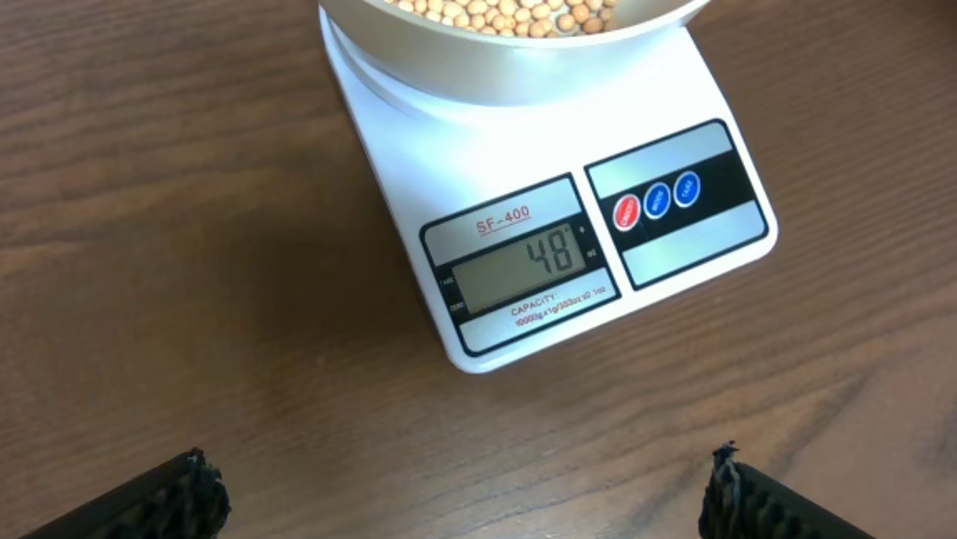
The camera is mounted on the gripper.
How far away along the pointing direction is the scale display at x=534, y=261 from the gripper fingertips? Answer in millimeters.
131

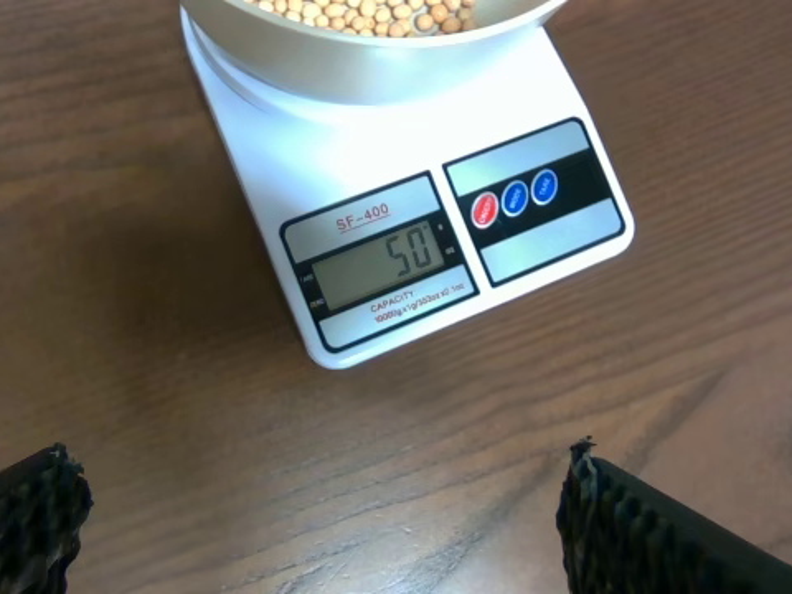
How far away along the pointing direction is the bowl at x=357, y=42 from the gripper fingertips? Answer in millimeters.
82

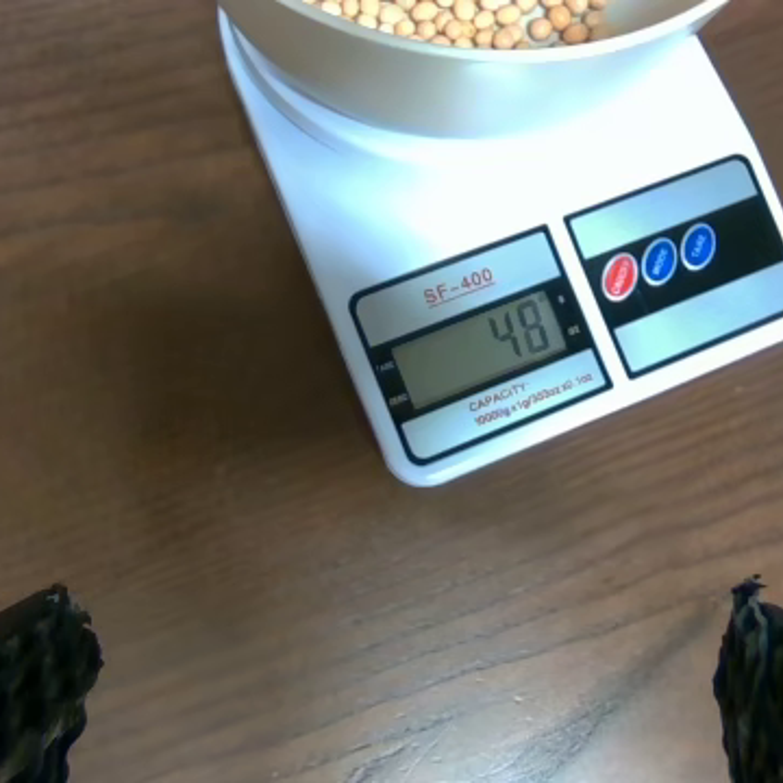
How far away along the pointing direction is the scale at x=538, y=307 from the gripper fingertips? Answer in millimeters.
137

